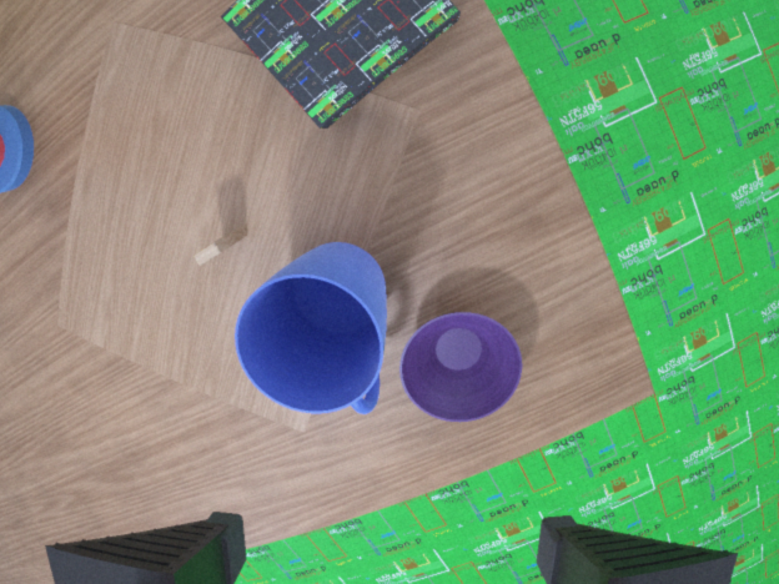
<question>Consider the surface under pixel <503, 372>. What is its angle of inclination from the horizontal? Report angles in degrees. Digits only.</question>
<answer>56</answer>
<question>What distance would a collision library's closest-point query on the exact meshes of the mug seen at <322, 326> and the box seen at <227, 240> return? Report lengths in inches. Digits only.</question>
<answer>1.8</answer>
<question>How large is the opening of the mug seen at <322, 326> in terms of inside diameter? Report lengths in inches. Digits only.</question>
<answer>3.6</answer>
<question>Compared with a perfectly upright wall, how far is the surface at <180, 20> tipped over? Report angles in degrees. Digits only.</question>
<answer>90</answer>
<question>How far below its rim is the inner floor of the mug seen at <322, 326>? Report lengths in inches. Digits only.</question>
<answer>4.6</answer>
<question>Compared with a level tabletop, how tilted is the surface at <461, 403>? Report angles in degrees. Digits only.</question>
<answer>56</answer>
